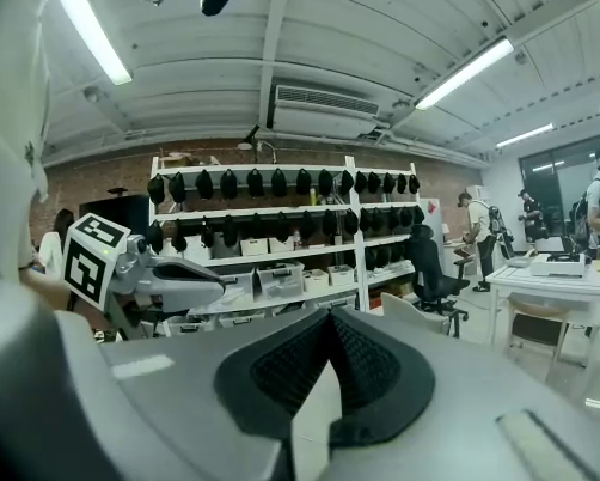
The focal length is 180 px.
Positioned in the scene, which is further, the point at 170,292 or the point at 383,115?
the point at 383,115

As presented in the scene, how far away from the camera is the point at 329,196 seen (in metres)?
1.982

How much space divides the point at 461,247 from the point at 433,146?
1819 millimetres

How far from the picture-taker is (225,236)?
1.521 meters

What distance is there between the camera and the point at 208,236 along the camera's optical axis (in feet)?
4.903

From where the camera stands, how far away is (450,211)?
2.843 metres

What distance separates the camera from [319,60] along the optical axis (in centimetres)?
125.8

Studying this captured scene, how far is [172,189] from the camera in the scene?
4.547 ft

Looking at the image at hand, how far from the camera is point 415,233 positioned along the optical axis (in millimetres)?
1617

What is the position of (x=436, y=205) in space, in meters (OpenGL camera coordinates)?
(1.941, 0.476, -2.083)

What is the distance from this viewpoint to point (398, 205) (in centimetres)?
189.7

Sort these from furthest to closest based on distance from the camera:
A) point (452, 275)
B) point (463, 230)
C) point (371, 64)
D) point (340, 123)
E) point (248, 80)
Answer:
point (463, 230) → point (452, 275) → point (340, 123) → point (248, 80) → point (371, 64)

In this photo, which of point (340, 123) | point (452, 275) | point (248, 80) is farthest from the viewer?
point (452, 275)

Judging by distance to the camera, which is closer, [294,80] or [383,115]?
[294,80]

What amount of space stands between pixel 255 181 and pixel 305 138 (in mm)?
1160

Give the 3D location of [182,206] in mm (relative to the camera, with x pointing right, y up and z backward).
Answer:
(-1447, 381, -2041)

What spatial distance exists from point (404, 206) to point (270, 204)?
1.647 meters

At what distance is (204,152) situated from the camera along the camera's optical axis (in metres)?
2.129

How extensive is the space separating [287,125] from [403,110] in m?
1.674

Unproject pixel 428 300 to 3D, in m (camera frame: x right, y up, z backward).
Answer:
(1.340, -0.686, -1.599)

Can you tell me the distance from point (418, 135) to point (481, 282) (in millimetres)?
2832

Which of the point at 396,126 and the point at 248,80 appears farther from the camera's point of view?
the point at 396,126

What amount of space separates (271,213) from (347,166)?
0.931 meters
